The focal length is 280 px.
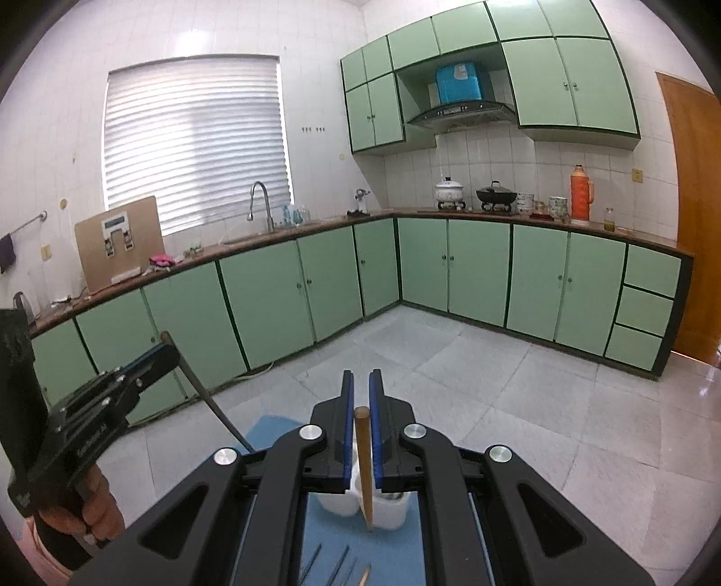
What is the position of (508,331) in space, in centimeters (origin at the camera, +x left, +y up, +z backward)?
(-100.3, -16.2, -168.2)

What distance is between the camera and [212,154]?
1528mm

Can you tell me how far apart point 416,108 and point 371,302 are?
1688 mm

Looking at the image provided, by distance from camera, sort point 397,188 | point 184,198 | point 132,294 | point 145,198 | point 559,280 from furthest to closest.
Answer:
point 397,188 > point 184,198 > point 559,280 > point 145,198 > point 132,294

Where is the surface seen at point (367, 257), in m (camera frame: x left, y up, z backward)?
(-0.051, 0.360, -1.996)

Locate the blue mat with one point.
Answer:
(397,554)

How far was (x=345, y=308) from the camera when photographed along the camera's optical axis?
195.0 centimetres

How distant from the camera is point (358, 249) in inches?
75.55

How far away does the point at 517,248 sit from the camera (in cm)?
143.9

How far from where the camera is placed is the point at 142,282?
40.83 inches

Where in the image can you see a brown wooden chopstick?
[363,464]

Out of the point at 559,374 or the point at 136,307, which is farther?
the point at 559,374

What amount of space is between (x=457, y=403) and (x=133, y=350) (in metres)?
1.660

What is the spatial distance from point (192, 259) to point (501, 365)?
5.892 feet

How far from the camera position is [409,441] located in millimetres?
74

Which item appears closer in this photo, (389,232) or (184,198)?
(184,198)

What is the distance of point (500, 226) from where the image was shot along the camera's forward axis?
1481 millimetres

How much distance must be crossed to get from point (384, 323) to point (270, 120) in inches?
73.09

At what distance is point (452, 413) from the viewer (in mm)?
1166
